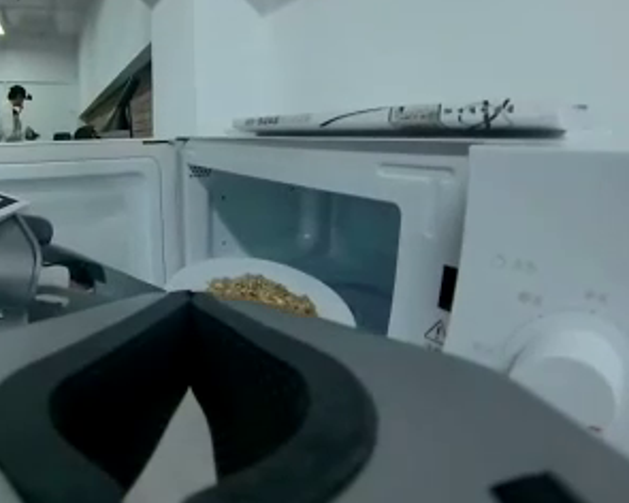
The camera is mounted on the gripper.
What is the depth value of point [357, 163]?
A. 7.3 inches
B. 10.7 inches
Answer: A.
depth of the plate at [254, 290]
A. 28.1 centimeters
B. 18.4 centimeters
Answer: A.
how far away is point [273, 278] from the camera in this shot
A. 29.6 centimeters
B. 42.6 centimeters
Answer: A.
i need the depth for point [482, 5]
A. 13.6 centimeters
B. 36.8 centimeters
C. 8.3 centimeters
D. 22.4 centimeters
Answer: B.
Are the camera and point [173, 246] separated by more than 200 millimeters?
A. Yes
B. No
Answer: A.
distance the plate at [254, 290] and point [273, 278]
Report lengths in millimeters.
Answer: 23 millimeters
